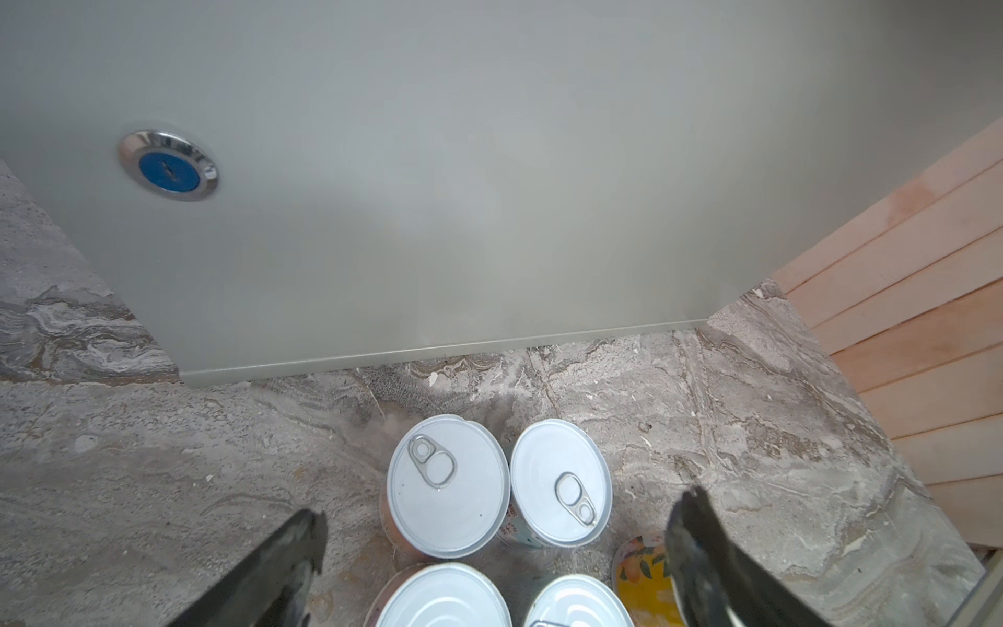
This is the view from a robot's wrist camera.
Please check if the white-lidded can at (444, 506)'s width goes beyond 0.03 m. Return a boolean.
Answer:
True
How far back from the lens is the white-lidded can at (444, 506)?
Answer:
Approximately 0.203 m.
